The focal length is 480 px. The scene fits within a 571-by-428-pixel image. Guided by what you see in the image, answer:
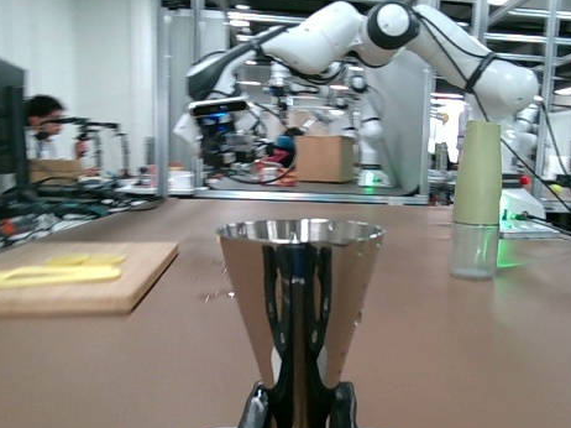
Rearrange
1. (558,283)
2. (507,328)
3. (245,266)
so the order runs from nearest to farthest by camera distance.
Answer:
(245,266) → (507,328) → (558,283)

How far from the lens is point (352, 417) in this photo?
0.444 feet

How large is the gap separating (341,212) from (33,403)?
1304mm

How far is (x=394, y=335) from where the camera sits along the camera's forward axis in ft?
1.506

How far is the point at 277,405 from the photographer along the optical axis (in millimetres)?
129

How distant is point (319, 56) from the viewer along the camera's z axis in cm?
100.7

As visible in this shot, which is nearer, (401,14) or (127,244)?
(127,244)

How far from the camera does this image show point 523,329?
18.67 inches

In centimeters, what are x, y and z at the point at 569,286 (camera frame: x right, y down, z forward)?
(41.3, 10.5, 65.5)

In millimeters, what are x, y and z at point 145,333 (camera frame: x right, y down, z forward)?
(-133, 114, 467)

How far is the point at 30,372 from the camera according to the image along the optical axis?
1.255ft

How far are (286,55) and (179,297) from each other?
610 millimetres

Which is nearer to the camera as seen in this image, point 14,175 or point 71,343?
point 71,343

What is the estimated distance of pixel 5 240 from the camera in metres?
0.930

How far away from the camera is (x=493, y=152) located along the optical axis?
0.674 m

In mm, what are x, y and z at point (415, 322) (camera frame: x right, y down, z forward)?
(140, 116, 501)

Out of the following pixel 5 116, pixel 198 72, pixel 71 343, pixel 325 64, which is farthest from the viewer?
pixel 5 116

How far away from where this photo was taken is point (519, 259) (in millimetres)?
850

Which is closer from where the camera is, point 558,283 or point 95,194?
point 558,283

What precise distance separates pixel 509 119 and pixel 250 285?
1.142 metres

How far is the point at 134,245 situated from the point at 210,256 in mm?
124

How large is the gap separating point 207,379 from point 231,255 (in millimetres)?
275

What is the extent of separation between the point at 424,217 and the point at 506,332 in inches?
41.55
